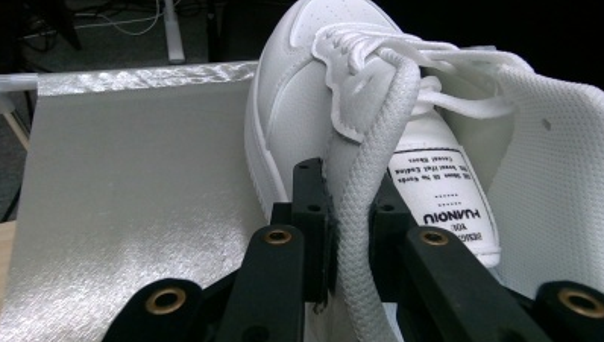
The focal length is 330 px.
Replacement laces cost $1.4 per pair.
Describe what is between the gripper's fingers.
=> The padded collar of a white shoe is between the gripper's fingers.
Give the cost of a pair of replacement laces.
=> A pair of replacement laces costs $1.4.
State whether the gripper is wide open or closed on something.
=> Closed on something
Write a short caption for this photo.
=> Black gripper holding a white sneaker
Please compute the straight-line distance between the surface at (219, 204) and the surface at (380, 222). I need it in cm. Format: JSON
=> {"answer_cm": 13.7}
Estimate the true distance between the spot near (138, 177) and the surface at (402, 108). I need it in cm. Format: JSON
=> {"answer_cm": 17.1}
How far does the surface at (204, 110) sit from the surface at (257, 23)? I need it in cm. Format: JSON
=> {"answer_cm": 96.8}
